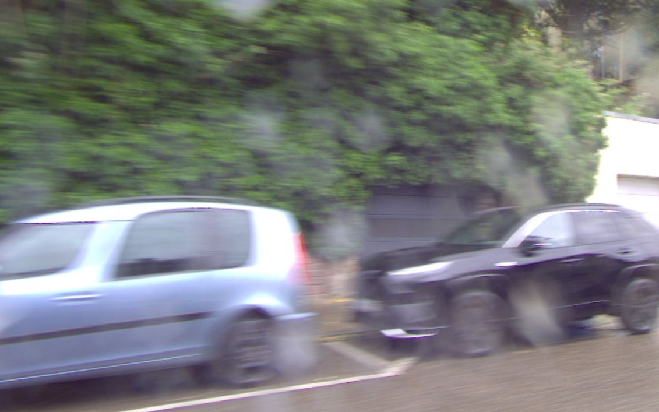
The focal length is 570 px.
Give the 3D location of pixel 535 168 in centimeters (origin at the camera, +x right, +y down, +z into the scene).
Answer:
(426, -75, 1146)

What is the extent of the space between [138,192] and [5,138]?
1759 mm

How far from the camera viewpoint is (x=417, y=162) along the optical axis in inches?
431

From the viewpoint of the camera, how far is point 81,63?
8548 millimetres

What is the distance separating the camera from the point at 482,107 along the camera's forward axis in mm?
10714

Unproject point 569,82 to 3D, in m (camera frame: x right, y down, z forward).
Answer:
(5.23, -2.59, 12.00)

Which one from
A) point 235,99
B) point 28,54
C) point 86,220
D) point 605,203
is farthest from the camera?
point 605,203

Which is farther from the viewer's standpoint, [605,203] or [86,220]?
[605,203]

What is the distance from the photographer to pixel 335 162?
9.99 m

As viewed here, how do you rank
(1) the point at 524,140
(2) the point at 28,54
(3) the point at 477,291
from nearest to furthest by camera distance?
(3) the point at 477,291 < (2) the point at 28,54 < (1) the point at 524,140

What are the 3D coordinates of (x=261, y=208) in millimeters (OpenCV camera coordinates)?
(-1094, 37, 9563)

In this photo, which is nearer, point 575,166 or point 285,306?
point 285,306

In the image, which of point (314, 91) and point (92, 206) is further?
point (314, 91)

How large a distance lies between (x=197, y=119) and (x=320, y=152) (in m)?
2.02

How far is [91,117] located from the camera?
877cm

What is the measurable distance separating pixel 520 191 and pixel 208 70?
6.69m

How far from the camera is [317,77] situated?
31.8 ft

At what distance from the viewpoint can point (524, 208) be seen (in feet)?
38.5

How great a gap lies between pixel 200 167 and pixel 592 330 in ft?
20.5

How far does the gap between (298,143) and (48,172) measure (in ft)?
11.8

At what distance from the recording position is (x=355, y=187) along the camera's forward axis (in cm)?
1021

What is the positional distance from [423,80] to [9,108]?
6.38 m

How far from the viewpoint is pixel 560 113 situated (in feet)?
37.8
